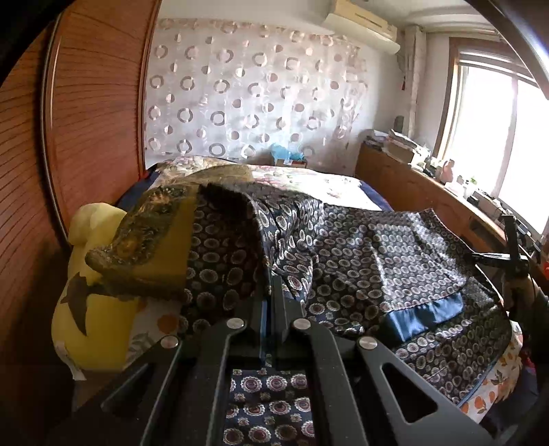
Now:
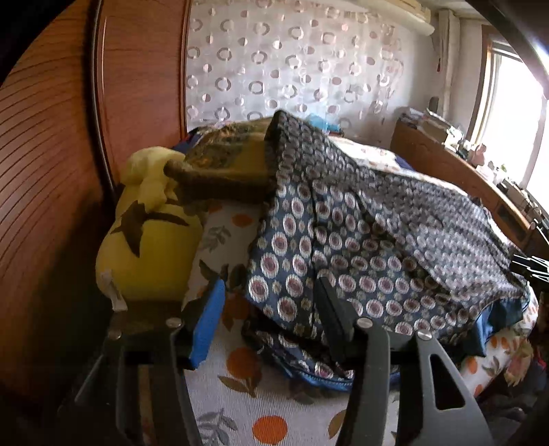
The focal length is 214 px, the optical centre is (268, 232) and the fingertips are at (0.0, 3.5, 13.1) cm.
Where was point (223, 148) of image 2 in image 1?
[151, 223]
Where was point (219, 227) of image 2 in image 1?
[143, 335]
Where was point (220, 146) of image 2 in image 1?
[148, 220]
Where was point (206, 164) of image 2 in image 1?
[130, 249]
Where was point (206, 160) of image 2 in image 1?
[131, 242]
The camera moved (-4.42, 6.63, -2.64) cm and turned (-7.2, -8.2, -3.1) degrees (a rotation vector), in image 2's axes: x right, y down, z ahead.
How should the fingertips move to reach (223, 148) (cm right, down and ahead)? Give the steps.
In image 1: (151, 223)
Lens distortion: too large to triangulate
Depth by eye ≈ 27.8 cm
Right of the camera ≈ -6.2 cm
Down from the camera ≈ -11.7 cm
From the fingertips = (right, down, depth) - fingertips = (-6.2, -11.7, 27.8) - (0.0, 3.5, 13.1) = (-6.2, -15.2, 14.7) cm
Between the fingers? no
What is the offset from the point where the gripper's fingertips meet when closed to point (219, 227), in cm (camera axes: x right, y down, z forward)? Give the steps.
In image 1: (143, 335)
Lens distortion: too large to triangulate
Depth by eye ≈ 19.9 cm
Right of the camera = (x - centre x) · depth / focal length = (219 - 268) · 19.9 / 214 = -4.6 cm
Down from the camera = (y - centre y) · depth / focal length = (227 - 232) · 19.9 / 214 = -0.5 cm
From the fingertips = (right, down, depth) - fingertips = (-4.6, -0.5, 19.9) - (0.0, 3.5, 13.1) = (-4.6, -4.0, 6.8) cm
Between the fingers? no
